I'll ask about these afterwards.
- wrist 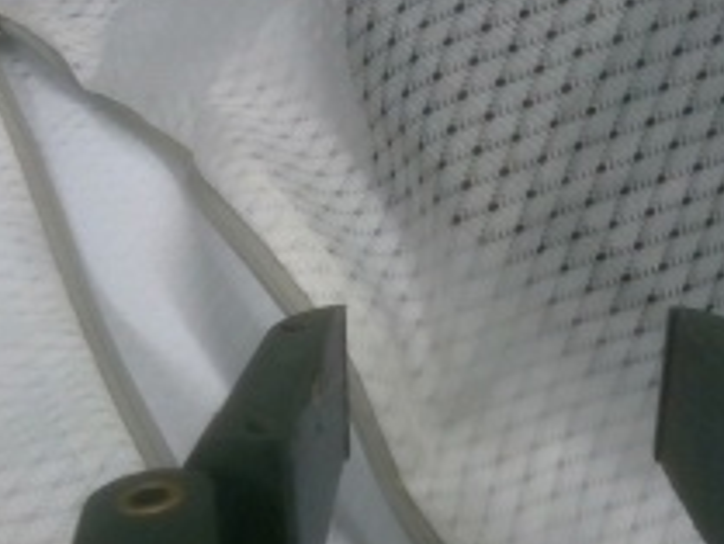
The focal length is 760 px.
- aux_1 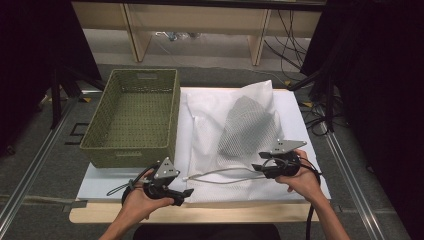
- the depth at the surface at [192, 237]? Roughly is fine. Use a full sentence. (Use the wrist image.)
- The z-distance from the camera to the surface at [192, 237] is 207 mm.
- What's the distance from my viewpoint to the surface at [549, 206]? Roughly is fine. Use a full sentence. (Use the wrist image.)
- From where the picture was taken, the surface at [549, 206] is about 145 mm away.
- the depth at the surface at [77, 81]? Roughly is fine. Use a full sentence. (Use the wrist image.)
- The camera's distance to the surface at [77, 81] comes out to 242 mm.
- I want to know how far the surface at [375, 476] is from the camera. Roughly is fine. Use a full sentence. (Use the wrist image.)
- The image puts the surface at [375, 476] at a depth of 159 mm.
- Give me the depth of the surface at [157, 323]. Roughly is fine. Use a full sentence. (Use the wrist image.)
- From the lens, the surface at [157, 323] is about 194 mm away.
